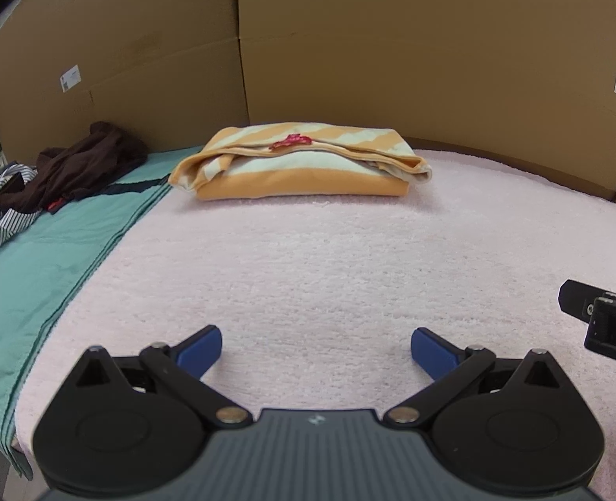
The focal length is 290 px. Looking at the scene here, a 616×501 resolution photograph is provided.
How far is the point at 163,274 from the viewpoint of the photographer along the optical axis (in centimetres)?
20.6

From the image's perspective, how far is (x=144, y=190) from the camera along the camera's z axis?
335 mm

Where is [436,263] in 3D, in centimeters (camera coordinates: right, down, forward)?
(9.4, 0.9, 20.0)

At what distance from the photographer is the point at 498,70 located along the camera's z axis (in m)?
0.260

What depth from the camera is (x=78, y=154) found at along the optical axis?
37.1cm

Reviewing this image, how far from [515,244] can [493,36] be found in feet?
0.857

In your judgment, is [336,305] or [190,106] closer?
[336,305]

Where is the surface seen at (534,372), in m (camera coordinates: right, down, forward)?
(0.075, 0.040, 0.070)

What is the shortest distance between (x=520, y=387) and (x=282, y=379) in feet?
0.365

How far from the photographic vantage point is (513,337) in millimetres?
143

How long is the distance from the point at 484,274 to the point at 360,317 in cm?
10.4

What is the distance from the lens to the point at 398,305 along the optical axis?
6.81 inches

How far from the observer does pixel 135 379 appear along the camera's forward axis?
3.19 inches

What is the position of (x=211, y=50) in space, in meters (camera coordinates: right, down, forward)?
(-0.136, -0.276, 0.321)

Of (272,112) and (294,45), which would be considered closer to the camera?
(294,45)

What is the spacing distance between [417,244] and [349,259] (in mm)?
57

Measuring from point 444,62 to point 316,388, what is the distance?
37.2 centimetres

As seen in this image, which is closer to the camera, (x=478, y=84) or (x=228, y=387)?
(x=228, y=387)

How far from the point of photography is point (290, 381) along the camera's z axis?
0.138 m

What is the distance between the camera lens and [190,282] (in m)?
0.197

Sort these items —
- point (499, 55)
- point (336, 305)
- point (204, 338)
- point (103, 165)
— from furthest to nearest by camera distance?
point (103, 165) > point (499, 55) > point (336, 305) > point (204, 338)

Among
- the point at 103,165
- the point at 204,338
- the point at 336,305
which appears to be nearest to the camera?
the point at 204,338

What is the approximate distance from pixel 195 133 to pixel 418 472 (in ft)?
1.654
